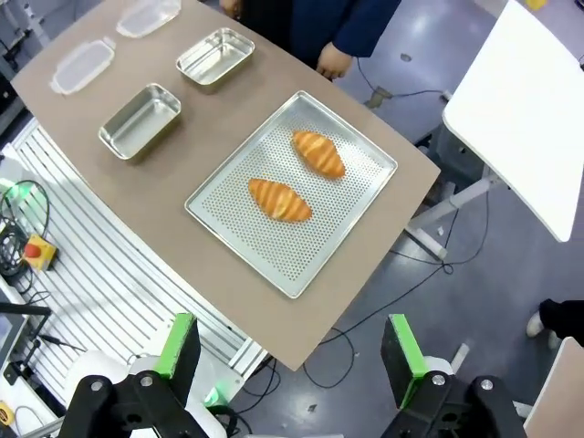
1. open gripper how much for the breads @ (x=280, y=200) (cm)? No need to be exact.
about 8 cm
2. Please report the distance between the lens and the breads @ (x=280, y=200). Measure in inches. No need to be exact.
about 26 in
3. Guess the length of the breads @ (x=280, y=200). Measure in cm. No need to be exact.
about 13 cm
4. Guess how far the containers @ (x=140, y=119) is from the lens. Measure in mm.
about 711 mm
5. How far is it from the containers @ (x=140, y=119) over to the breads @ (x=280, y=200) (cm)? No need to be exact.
about 40 cm
